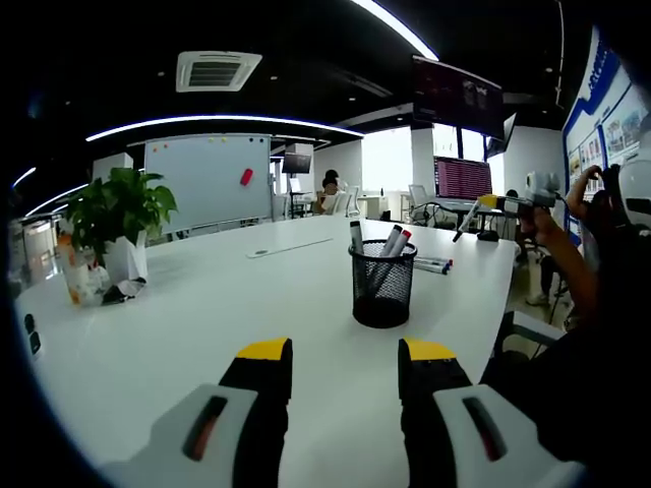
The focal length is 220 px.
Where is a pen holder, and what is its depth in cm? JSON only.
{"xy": [380, 279], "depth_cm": 24.6}
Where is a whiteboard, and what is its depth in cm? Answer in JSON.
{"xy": [201, 167], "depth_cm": 107.7}
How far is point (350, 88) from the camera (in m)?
3.132
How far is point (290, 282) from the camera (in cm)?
41.6
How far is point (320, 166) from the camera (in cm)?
634.3
